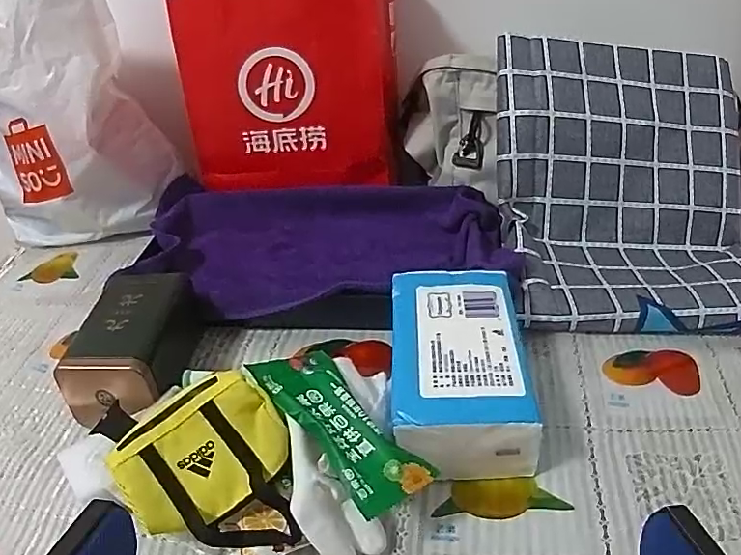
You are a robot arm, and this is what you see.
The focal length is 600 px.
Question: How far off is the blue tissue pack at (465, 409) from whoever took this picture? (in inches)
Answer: That's 13.6 in.

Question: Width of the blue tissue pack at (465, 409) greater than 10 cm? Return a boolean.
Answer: False

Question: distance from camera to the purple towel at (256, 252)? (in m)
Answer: It's 0.604 m away.

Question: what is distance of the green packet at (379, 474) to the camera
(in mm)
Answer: Its depth is about 316 mm.

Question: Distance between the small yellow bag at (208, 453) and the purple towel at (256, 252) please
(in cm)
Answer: The distance is about 30.9 cm.

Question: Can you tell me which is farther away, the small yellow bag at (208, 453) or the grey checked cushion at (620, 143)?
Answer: The grey checked cushion, I'd say.

